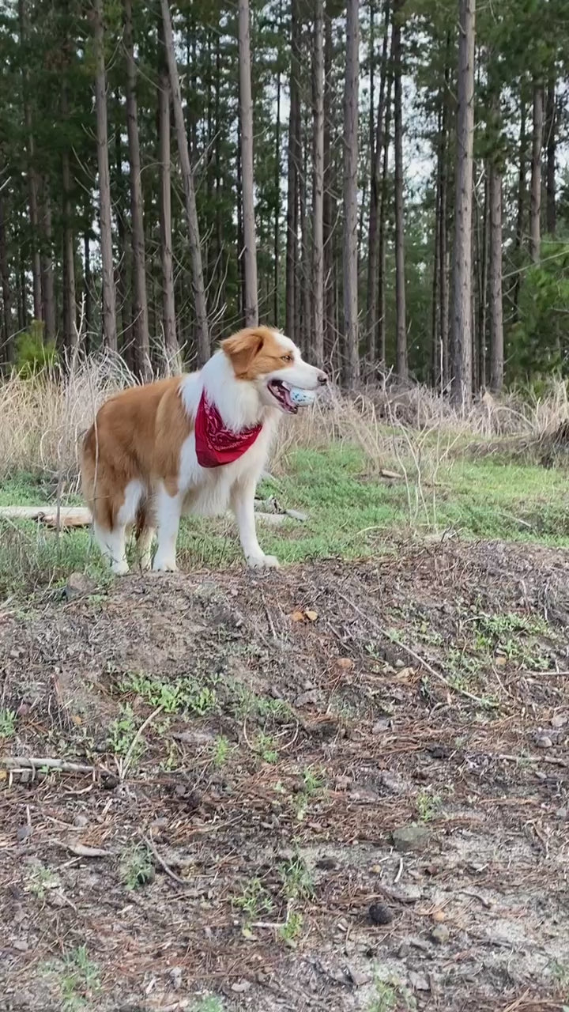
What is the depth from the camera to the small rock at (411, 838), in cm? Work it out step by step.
Opposite edges: (391, 837), (430, 837)
Physical size across the view ≈ 10.7 cm
Size in pixels = 430 - 391 = 39 px
Focal length ≈ 800 px
Depth = focal length × physical size / size in pixels = 800 × 10.7 / 39 = 219.5 cm
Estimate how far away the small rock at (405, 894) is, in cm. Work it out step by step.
Opposite edges: (390, 894), (422, 894)
Physical size across the view ≈ 7.9 cm
Size in pixels = 422 - 390 = 32 px
Depth = focal length × physical size / size in pixels = 800 × 7.9 / 32 = 197.5 cm
